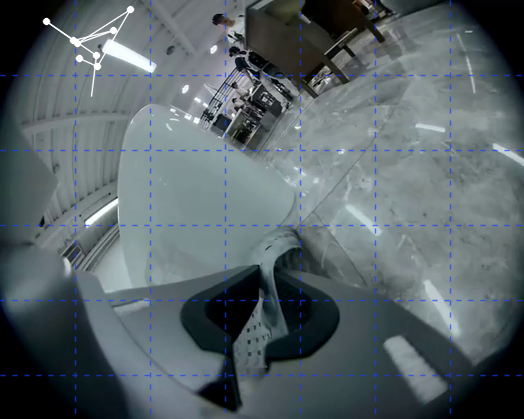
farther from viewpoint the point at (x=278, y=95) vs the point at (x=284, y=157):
The point at (x=278, y=95)
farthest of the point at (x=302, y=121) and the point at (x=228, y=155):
The point at (x=302, y=121)
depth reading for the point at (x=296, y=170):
52.1 cm
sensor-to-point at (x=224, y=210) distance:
38.5 cm
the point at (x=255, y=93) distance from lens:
214.9 cm
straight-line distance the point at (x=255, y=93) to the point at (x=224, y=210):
306.8 cm
